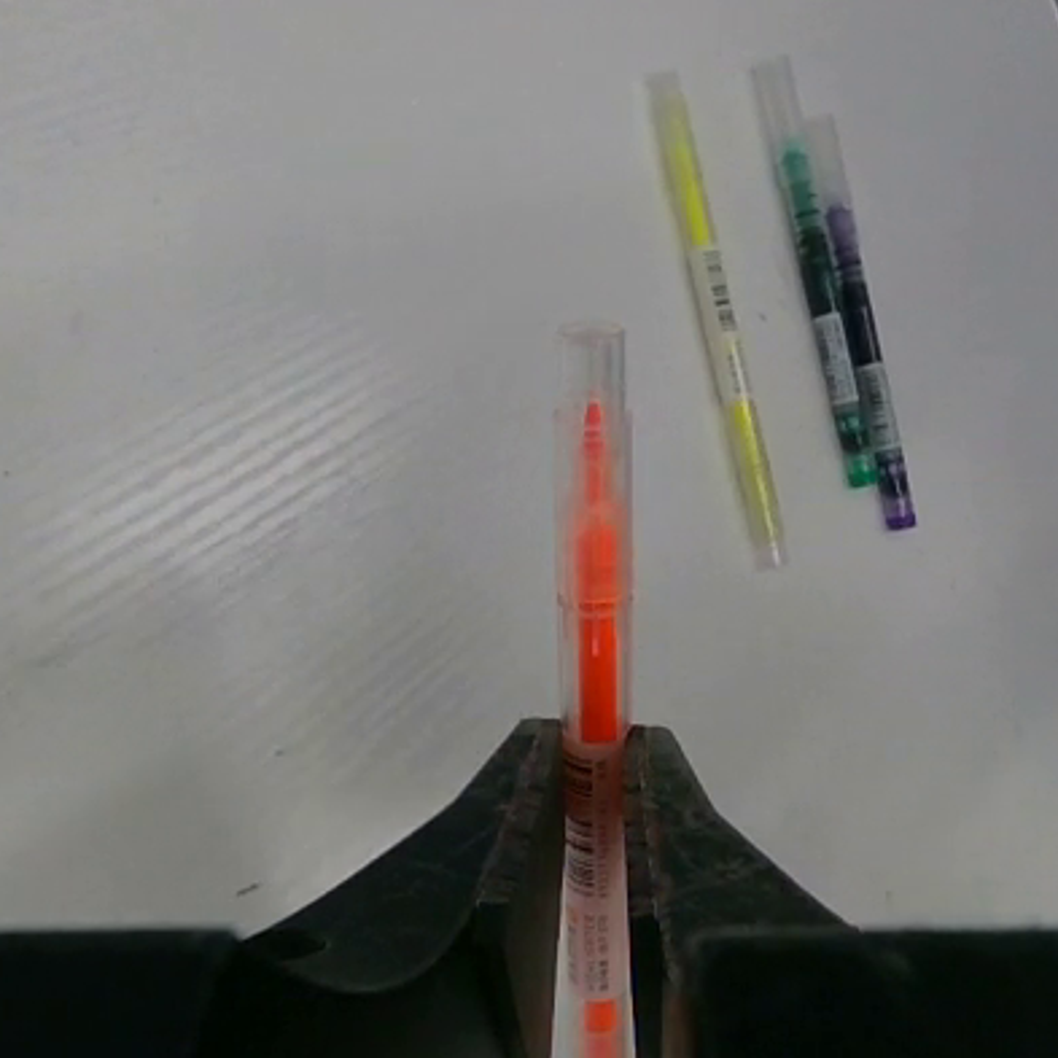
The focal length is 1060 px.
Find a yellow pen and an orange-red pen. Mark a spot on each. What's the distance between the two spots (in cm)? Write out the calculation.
Yellow pen: pixel (677, 152), depth ≈ 32.0 cm
Orange-red pen: pixel (593, 491), depth ≈ 12.5 cm
Offset across the image ≈ 13.0 cm
Depth offset = 32.0 - 12.5 = 19.5 cm
Distance = sqrt(offset across the image^2 + depth offset^2) = sqrt(13.0^2 + 19.5^2) = 23.4 cm
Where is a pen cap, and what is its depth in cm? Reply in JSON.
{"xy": [822, 127], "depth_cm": 35.5}
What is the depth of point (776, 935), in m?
0.03
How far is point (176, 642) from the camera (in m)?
0.24
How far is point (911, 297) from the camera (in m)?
0.38
